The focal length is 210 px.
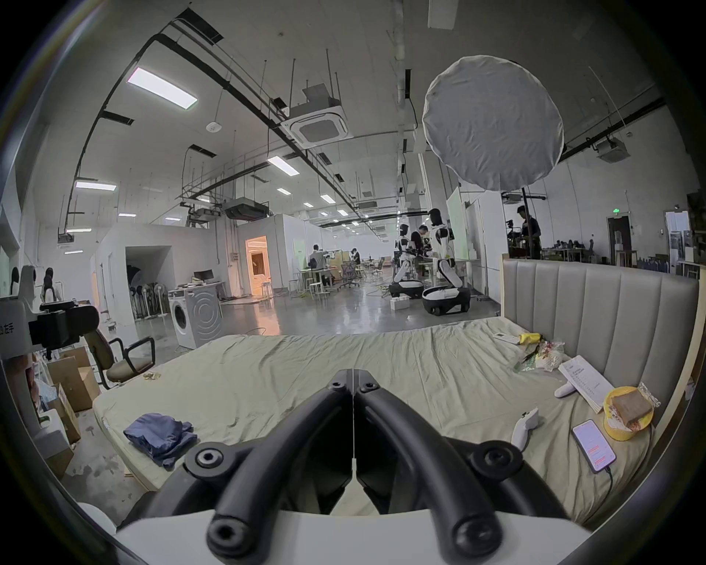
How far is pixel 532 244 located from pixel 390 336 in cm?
121.8

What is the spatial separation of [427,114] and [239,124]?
5882 mm

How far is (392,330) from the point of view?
2601 mm

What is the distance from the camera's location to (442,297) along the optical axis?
276.1 centimetres

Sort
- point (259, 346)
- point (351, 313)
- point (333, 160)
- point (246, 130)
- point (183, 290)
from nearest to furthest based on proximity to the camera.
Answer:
point (259, 346) → point (183, 290) → point (351, 313) → point (246, 130) → point (333, 160)

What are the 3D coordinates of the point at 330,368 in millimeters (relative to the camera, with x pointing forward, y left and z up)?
(822, 95, -356)

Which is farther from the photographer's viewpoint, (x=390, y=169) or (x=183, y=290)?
(x=390, y=169)

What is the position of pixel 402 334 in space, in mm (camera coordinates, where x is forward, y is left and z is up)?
(1107, -271, -283)

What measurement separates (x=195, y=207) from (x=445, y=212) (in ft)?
28.127

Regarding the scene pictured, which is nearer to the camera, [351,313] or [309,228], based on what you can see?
[351,313]

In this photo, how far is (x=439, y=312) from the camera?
9.116 ft

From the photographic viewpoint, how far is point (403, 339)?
1035mm

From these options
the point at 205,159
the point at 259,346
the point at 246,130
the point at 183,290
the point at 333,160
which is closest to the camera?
the point at 259,346

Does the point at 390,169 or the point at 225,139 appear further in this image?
the point at 390,169

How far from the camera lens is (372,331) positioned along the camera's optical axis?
8.925 feet

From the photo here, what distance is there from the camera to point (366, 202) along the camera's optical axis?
7463 millimetres

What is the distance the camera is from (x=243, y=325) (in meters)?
3.602

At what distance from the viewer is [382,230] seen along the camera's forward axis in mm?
7188

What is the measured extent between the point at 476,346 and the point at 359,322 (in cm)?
244.2

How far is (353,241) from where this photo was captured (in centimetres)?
736.8

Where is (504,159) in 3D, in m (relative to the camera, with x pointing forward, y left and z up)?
(0.841, -0.857, 0.702)

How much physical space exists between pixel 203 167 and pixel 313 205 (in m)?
4.577

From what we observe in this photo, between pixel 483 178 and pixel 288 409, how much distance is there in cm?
152.3
